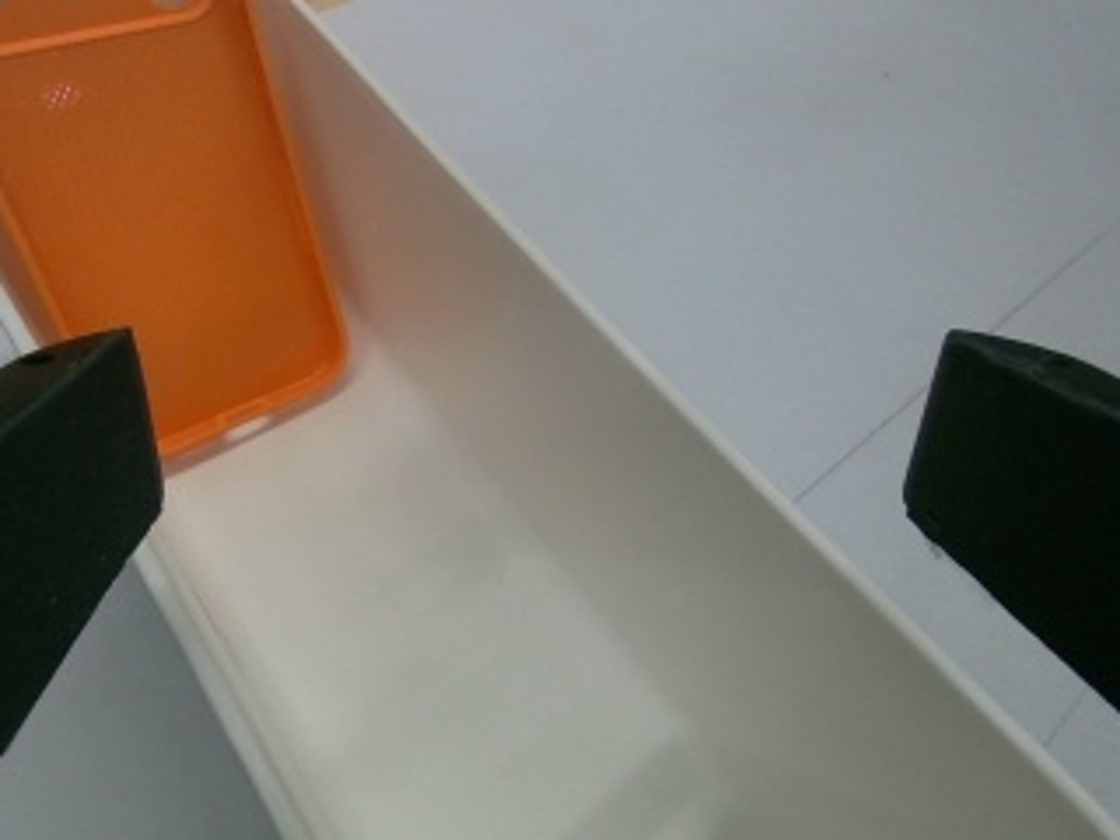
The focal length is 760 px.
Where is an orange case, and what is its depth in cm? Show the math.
Pixel: (169, 211)
Edge pixels: (12, 240), (284, 129)
Size in the image = sqrt((284 - 12)**2 + (240 - 129)**2) = 294 px
Actual size ~ 7.4 cm
Depth = focal length * actual size / size in the image = 760 * 7.4 / 294 = 19.1 cm
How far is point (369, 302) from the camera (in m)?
0.238
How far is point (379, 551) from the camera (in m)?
0.214
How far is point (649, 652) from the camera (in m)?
0.199
